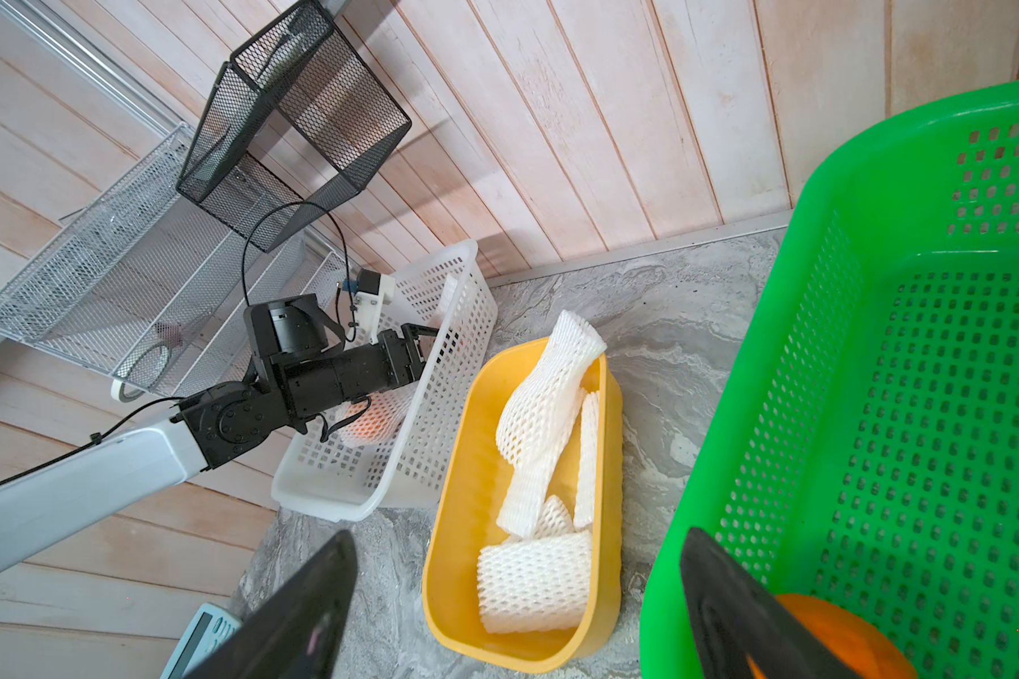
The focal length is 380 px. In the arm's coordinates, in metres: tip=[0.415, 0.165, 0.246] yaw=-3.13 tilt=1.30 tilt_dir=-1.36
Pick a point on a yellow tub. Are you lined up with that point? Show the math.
Yellow tub: at (478, 479)
Where the gripper would land if lowered vertically: (748, 656)
Offset right in the picture ≈ -0.196 m
Offset up in the picture ≈ 0.140 m
Picture right, in the arm's axes = (cos(yaw), sin(yaw)) = (cos(-3.13), sin(-3.13)) = (-1.000, -0.012)
Picture up, in the arm's axes = (-sin(yaw), cos(yaw)) = (0.012, -1.000)
Move = offset right * picture right + offset up * picture up = -0.196 * (-1.000, -0.012) + 0.140 * (0.012, -1.000) = (0.198, -0.138) m
New position = tip + move = (0.415, 0.165) + (0.198, -0.138) = (0.613, 0.027) m
Distance to move = sqrt(0.198^2 + (-0.138)^2) = 0.241 m
Lined up (within 0.02 m)? 0.241 >= 0.02, so no
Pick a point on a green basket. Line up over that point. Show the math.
Green basket: at (890, 482)
Where the gripper would land if lowered vertically: (748, 656)
Offset right in the picture ≈ 0.106 m
Offset up in the picture ≈ 0.069 m
Picture right, in the arm's axes = (cos(yaw), sin(yaw)) = (cos(-3.13), sin(-3.13)) = (-1.000, -0.012)
Picture up, in the arm's axes = (-sin(yaw), cos(yaw)) = (0.012, -1.000)
Move = offset right * picture right + offset up * picture up = 0.106 * (-1.000, -0.012) + 0.069 * (0.012, -1.000) = (-0.105, -0.070) m
New position = tip + move = (0.415, 0.165) + (-0.105, -0.070) = (0.310, 0.095) m
Distance to move = sqrt((-0.105)^2 + (-0.070)^2) = 0.126 m
Lined up before moving (within 0.02 m)? 0.126 >= 0.02, so no
